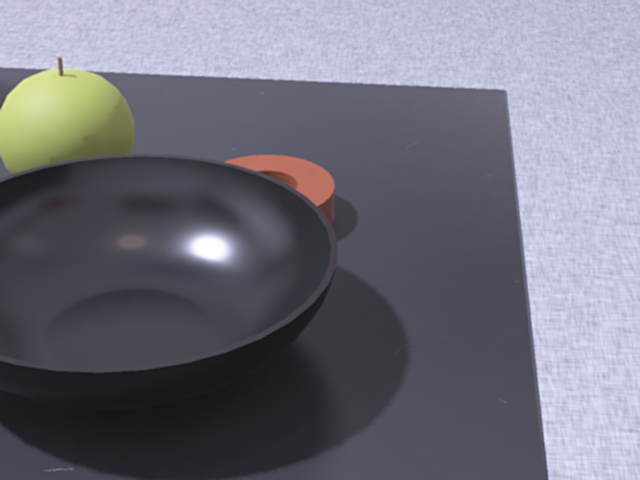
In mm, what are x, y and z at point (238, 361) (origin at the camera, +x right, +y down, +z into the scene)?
(-31, 46, 494)

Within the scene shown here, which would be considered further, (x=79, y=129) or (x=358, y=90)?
(x=358, y=90)

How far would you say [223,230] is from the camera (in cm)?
62.1

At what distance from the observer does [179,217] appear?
24.77 inches

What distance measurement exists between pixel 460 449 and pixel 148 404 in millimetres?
124

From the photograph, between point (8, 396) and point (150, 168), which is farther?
point (150, 168)

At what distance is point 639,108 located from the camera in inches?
113.30

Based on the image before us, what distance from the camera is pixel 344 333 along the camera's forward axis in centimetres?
58.3

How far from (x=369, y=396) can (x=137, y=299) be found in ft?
0.408

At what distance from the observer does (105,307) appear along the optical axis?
592 mm

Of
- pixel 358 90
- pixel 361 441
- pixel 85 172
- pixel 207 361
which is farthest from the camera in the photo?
pixel 358 90

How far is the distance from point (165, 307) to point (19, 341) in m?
0.067

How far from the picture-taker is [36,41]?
10.448ft

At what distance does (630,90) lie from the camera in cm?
296.6

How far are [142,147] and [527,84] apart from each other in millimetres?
2335

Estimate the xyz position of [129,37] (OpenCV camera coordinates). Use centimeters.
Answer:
(-47.2, -50.1, 321.7)

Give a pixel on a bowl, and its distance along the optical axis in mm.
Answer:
(152,277), 613 mm

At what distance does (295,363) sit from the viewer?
56.2cm
